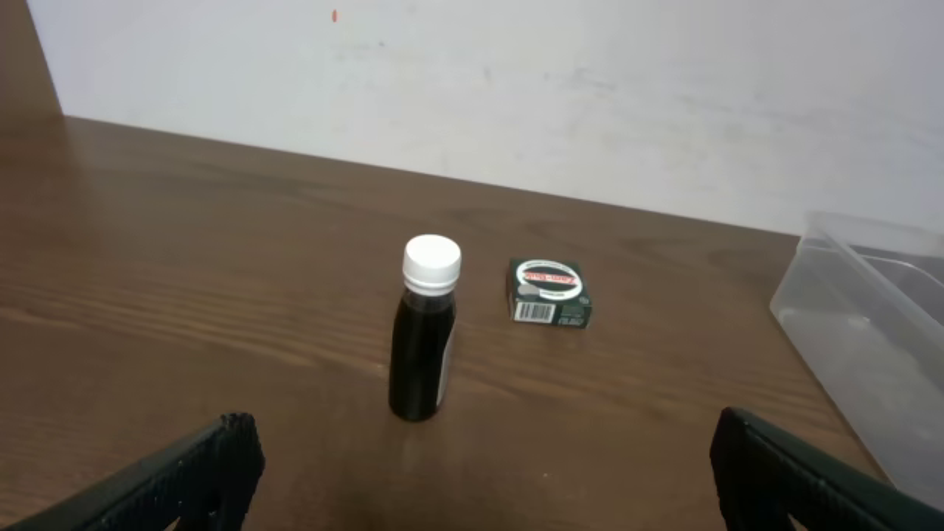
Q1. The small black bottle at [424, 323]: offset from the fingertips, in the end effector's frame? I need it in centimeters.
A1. left: 2.7; down: 6.9; forward: 14.7

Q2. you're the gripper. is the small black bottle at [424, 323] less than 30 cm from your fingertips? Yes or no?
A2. Yes.

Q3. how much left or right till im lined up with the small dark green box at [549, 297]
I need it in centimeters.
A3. right: 5.9

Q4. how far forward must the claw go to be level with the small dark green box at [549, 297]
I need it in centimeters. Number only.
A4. 26.0

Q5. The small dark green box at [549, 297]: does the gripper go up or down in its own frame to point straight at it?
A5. down

